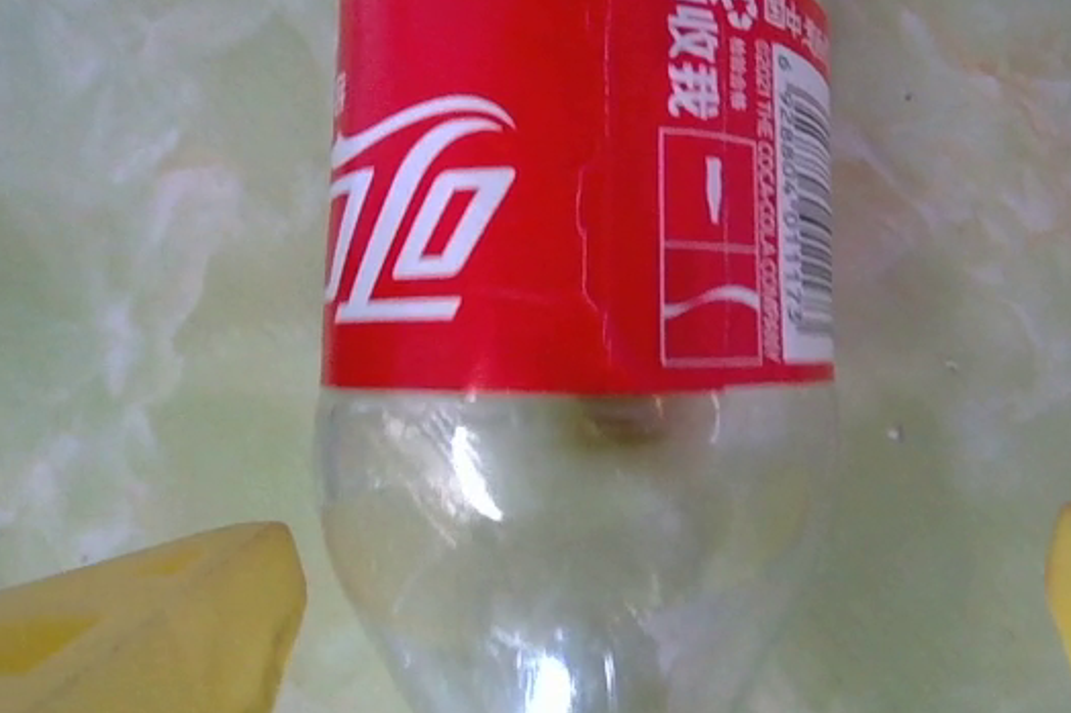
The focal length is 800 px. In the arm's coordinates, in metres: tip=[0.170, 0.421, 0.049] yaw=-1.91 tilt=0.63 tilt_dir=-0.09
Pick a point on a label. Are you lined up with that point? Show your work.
Label: pixel (581, 203)
Where the gripper would land if lowered vertically: (711, 505)
Offset right in the image ~ -0.003 m
Offset up in the image ~ 0.036 m
Image right, in the arm's axes = (cos(yaw), sin(yaw)) = (cos(-1.91), sin(-1.91)) = (-0.333, -0.943)
Image up, in the arm's axes = (-sin(yaw), cos(yaw)) = (0.943, -0.333)
Move = offset right * image right + offset up * image up = -0.003 * (-0.333, -0.943) + 0.036 * (0.943, -0.333) = (0.035, -0.009) m
Goal = tip + move = (0.170, 0.421) + (0.035, -0.009) = (0.205, 0.412) m
Distance to move = sqrt(0.035**2 + (-0.009)**2) = 0.036 m
Lined up (within 0.02 m)? 0.036 >= 0.02, so no
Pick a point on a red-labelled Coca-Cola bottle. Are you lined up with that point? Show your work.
Red-labelled Coca-Cola bottle: pixel (577, 438)
Where the gripper would land if lowered vertically: (711, 505)
Offset right in the image ~ -0.005 m
Offset up in the image ~ 0.015 m
Image right, in the arm's axes = (cos(yaw), sin(yaw)) = (cos(-1.91), sin(-1.91)) = (-0.333, -0.943)
Image up, in the arm's axes = (-sin(yaw), cos(yaw)) = (0.943, -0.333)
Move = offset right * image right + offset up * image up = -0.005 * (-0.333, -0.943) + 0.015 * (0.943, -0.333) = (0.016, 0.000) m
Goal = tip + move = (0.170, 0.421) + (0.016, 0.000) = (0.186, 0.421) m
Distance to move = sqrt(0.016**2 + 0.000**2) = 0.016 m
Lined up (within 0.02 m)? 0.016 < 0.02, so yes
